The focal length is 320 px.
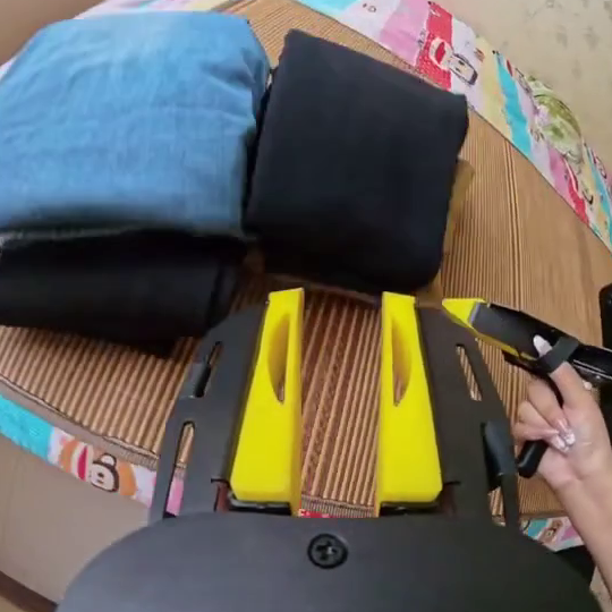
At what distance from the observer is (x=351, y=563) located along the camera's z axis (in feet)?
0.143

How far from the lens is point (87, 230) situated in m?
0.176

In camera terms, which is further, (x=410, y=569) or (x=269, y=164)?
(x=269, y=164)

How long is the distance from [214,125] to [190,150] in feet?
0.081

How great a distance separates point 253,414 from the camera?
0.079 m

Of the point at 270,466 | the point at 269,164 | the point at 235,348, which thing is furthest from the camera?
the point at 269,164

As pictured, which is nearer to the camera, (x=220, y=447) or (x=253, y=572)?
(x=253, y=572)

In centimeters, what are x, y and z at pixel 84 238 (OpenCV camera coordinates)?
(-14.7, -4.3, 18.2)

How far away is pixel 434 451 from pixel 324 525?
32 millimetres

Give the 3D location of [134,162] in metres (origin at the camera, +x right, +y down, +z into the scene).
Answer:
(-0.107, -0.086, 0.171)

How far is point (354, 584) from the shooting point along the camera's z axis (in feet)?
0.133

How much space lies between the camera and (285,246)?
24.3 cm

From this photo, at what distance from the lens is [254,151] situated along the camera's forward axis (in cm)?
20.9

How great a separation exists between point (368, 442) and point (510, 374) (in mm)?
228

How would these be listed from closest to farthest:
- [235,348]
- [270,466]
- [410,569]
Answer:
1. [410,569]
2. [270,466]
3. [235,348]

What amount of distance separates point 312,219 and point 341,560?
21.2 cm

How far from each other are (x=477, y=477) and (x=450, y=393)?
0.081 feet

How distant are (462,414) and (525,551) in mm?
38

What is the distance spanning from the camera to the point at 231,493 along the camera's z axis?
65 millimetres

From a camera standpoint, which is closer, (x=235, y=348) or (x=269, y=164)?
(x=235, y=348)

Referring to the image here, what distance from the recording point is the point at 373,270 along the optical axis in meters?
0.273

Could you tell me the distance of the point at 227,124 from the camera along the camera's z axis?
0.193 metres

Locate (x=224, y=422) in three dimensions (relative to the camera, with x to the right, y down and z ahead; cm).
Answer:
(-2.1, 2.9, 7.6)
